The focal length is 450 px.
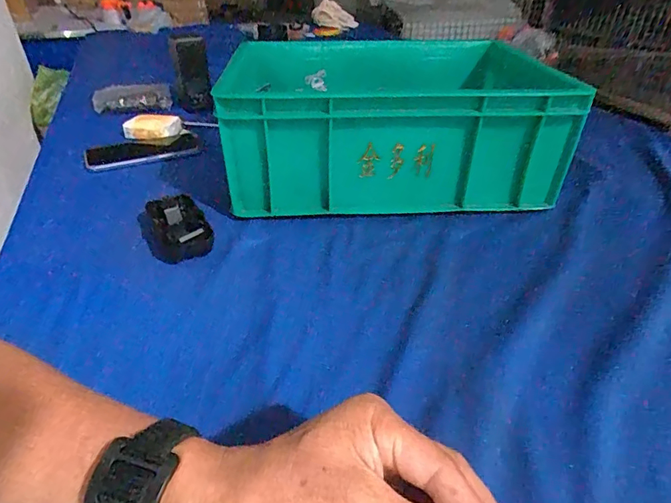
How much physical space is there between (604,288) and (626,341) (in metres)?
0.062

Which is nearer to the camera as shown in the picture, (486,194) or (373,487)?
(373,487)

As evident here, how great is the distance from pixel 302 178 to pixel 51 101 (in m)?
1.209

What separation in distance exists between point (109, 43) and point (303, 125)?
1.264m

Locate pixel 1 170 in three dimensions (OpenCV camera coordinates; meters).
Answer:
(-0.832, -0.203, 1.110)

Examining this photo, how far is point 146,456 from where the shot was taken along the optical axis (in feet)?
0.708

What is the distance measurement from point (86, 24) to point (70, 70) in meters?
0.582

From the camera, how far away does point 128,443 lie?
0.721 feet

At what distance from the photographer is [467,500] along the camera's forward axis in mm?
192

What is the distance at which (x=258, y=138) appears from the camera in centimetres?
47.9

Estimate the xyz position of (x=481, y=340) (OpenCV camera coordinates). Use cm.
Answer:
(16.9, 10.3, 51.6)

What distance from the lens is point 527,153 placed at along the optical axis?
1.646ft

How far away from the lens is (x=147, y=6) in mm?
1687

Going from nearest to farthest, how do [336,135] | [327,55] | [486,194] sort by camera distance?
[336,135]
[486,194]
[327,55]

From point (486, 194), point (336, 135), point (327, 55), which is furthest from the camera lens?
point (327, 55)

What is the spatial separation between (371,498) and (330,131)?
0.367 metres

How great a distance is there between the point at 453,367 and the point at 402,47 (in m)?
0.468

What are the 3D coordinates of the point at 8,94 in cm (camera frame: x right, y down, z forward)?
(-95.8, -46.0, 130.4)

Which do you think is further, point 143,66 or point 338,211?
point 143,66

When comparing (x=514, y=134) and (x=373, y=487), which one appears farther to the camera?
(x=514, y=134)

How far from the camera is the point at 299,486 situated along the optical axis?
0.192m

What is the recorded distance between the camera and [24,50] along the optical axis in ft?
4.691

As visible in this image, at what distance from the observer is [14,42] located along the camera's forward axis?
1331mm
